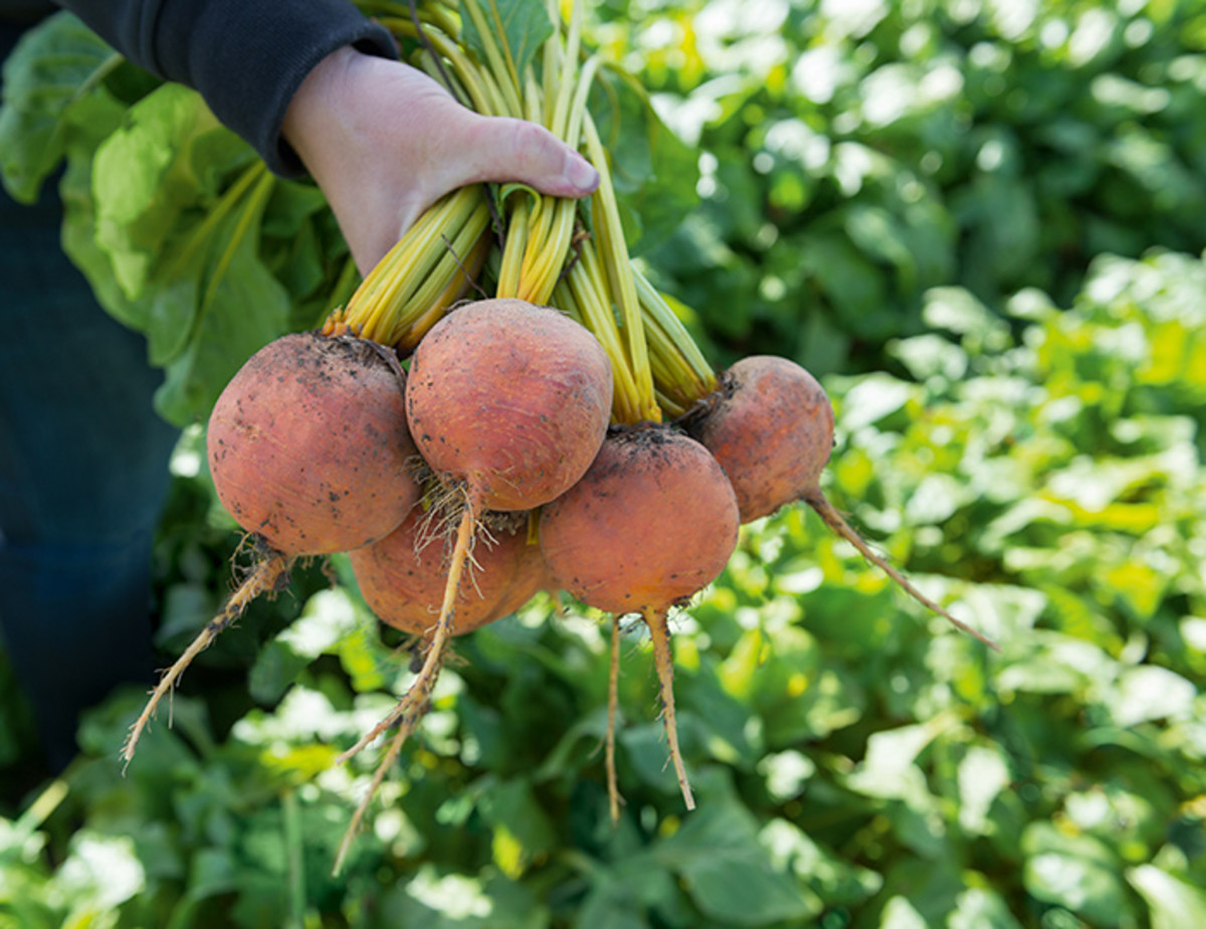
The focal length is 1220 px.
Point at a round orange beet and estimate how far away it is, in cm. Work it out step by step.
Location: (314, 444)
Edge pixels: (312, 333), (319, 553)
Apparent size = sqrt((319 - 312)**2 + (553 - 333)**2) = 220 px
True size ~ 7.8 cm
Distance from the camera = focal length * true size / apparent size = 1220 * 7.8 / 220 = 43.3 cm
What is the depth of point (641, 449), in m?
0.454
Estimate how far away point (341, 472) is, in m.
0.428
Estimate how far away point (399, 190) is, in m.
0.478
